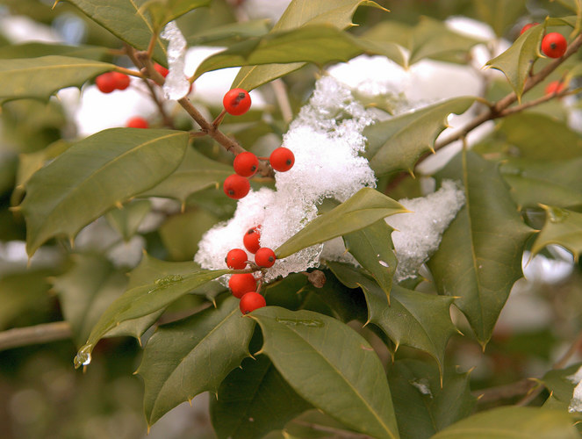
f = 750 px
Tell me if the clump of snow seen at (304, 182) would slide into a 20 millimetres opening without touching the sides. nope
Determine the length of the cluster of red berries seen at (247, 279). 25 millimetres
